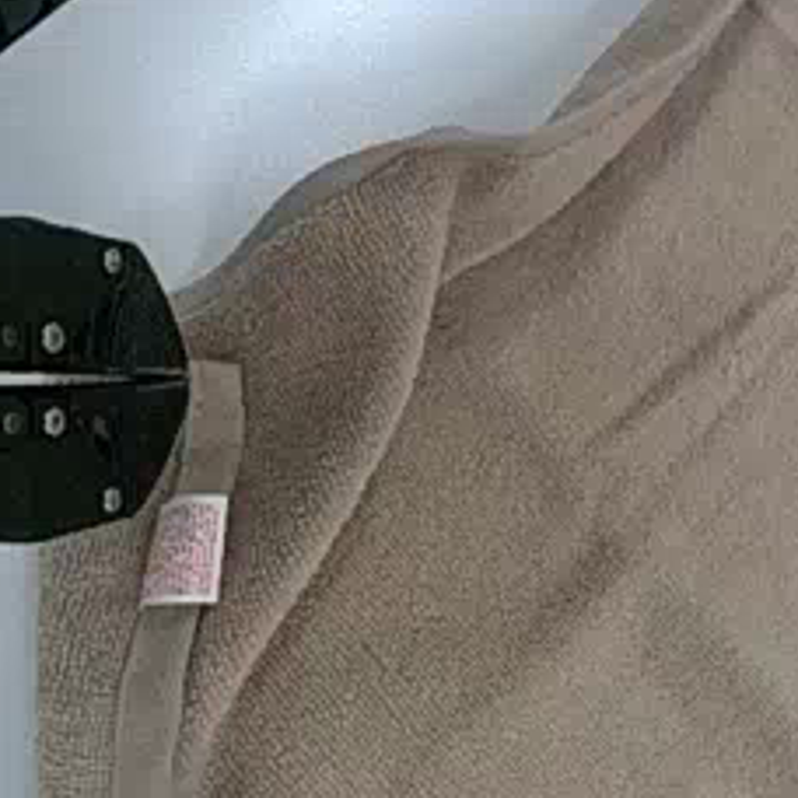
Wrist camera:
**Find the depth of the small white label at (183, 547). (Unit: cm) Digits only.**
19.3

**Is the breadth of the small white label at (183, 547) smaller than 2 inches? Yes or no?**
Yes

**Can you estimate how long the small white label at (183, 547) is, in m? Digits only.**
0.027

